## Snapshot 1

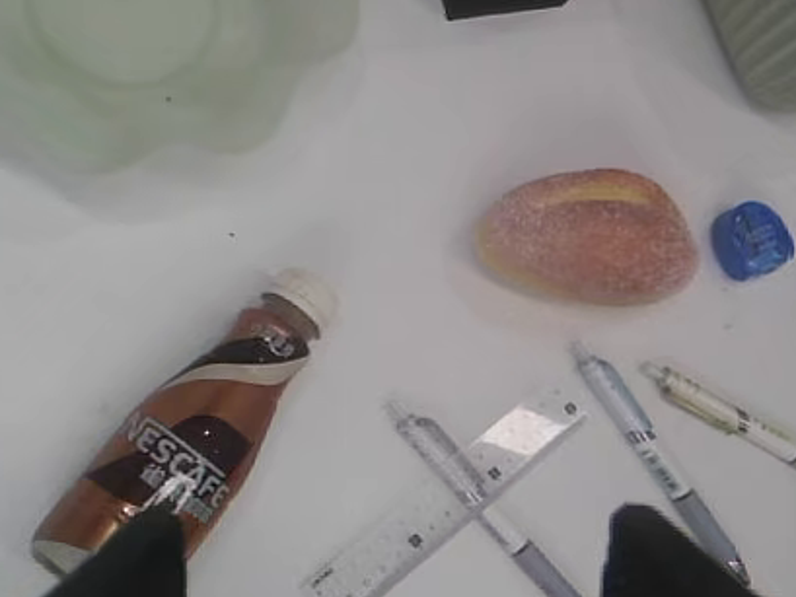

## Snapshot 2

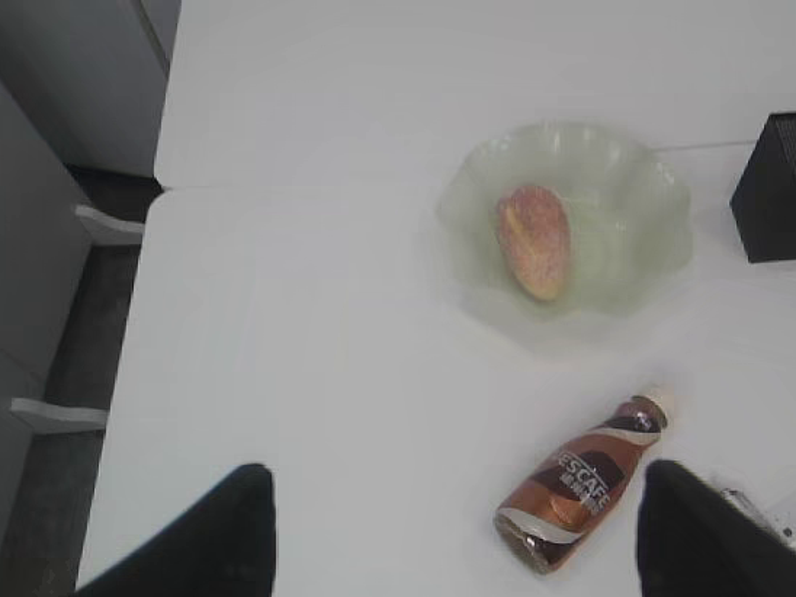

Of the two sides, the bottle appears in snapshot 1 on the left.
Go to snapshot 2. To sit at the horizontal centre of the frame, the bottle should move left.
